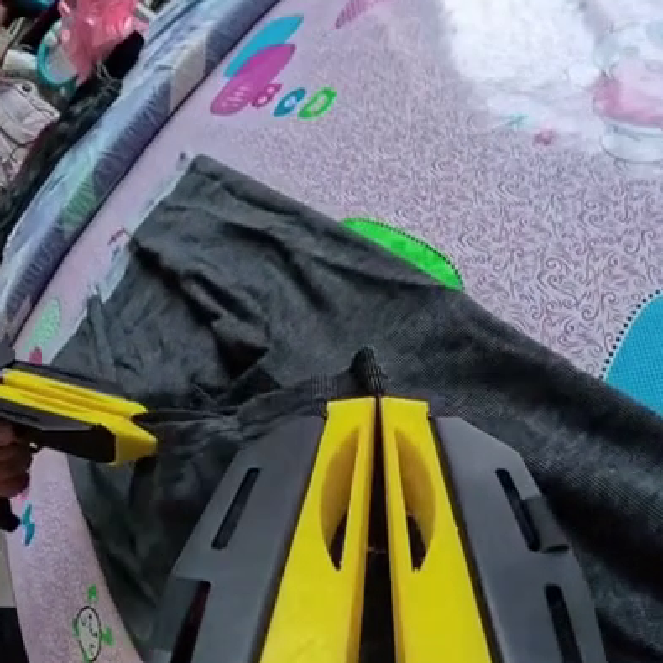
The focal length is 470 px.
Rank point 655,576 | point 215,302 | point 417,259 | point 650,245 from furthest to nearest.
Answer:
point 215,302 → point 417,259 → point 650,245 → point 655,576

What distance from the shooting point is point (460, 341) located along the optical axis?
214 mm

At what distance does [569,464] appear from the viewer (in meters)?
0.157

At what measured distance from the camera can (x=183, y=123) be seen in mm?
638

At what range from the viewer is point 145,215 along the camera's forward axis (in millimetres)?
560

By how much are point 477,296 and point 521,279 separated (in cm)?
2.3

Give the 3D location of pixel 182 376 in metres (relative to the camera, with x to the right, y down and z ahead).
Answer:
(-0.105, 0.030, 0.326)

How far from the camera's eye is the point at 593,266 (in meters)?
0.198

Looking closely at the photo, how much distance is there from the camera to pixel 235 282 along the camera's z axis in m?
0.337

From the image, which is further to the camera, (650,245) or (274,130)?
(274,130)

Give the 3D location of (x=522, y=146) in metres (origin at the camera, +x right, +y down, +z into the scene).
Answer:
(0.107, -0.109, 0.253)

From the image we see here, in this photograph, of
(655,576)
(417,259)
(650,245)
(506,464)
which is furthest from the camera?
(417,259)

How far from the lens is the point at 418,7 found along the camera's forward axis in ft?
1.338

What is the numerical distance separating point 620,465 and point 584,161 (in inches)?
6.38

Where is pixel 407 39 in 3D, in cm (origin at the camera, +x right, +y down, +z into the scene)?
(6.2, -26.5, 38.9)

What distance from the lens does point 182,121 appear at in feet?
2.117

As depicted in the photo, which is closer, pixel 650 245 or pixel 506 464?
pixel 506 464

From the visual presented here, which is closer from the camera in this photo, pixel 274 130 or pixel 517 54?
pixel 517 54

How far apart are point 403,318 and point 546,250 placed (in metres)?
0.078

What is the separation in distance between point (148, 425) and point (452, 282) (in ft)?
0.588

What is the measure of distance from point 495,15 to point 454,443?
383mm

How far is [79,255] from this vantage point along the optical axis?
2.193 feet
